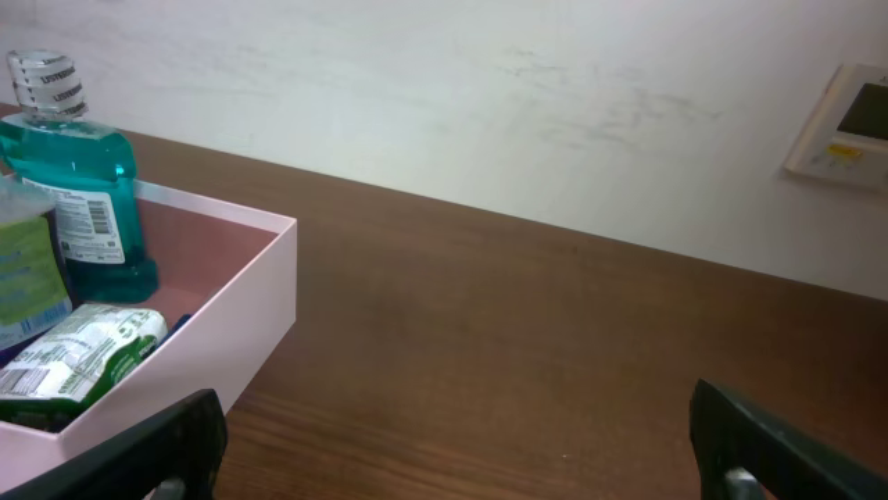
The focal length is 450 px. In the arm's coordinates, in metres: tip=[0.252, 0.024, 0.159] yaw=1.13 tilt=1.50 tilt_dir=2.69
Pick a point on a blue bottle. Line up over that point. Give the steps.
Blue bottle: at (65, 153)
Where the gripper would land: below the picture
Gap right in the picture ≈ -0.232 m
Gap up in the picture ≈ 0.205 m
Picture right, in the arm's axes = (cos(yaw), sin(yaw)) = (cos(1.13), sin(1.13)) = (0.427, 0.904)
Picture up, in the arm's axes = (-sin(yaw), cos(yaw)) = (-0.904, 0.427)
Move = gap right * picture right + gap up * picture up = -0.232 * (0.427, 0.904) + 0.205 * (-0.904, 0.427) = (-0.284, -0.122) m
New position = tip + move = (0.252, 0.024) + (-0.284, -0.122) = (-0.032, -0.098) m
Length of the move = sqrt((-0.284)^2 + (-0.122)^2) = 0.309 m
Already lined up (within 0.02 m)? 0.309 >= 0.02, so no
